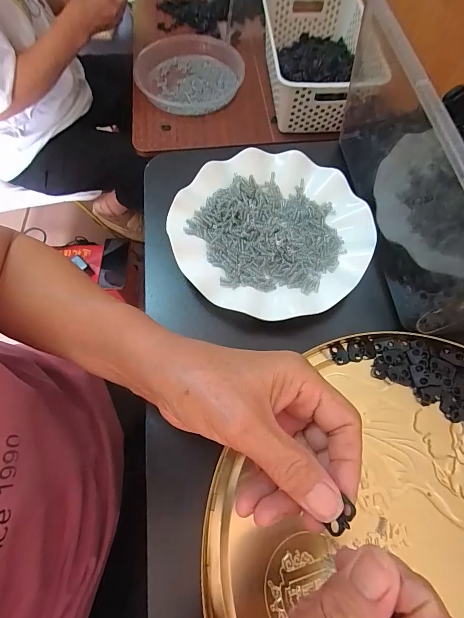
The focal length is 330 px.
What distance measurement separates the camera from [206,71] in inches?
29.49

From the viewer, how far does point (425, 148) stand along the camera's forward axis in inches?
13.53

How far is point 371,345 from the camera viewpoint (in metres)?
0.28

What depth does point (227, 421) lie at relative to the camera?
16.2 centimetres

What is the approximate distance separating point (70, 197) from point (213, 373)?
2.805 feet

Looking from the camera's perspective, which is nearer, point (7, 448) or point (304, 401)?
point (304, 401)

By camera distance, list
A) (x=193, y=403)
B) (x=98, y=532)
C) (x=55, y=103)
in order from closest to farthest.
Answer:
(x=193, y=403), (x=98, y=532), (x=55, y=103)

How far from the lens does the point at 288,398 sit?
0.18m

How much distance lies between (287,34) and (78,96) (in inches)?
20.61

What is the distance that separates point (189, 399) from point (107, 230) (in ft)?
3.17

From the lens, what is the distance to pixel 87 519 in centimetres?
30.6

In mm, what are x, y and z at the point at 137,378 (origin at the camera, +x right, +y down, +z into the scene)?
(-58, 42, 203)

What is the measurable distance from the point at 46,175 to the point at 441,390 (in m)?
0.90

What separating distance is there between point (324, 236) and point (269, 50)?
0.64m

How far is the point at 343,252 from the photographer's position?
30.1cm

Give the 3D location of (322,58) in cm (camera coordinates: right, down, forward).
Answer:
(20.1, -55.5, 70.5)

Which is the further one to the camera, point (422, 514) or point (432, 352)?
point (432, 352)

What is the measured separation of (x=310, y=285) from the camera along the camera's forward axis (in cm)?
29.0

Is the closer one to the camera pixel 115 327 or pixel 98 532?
pixel 115 327

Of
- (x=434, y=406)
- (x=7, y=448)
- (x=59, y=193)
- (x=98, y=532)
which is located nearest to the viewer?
(x=7, y=448)

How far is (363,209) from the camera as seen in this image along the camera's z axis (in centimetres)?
31.3

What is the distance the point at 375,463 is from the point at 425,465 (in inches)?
1.53

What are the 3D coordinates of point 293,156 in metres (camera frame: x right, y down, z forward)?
(0.065, -0.162, 0.341)
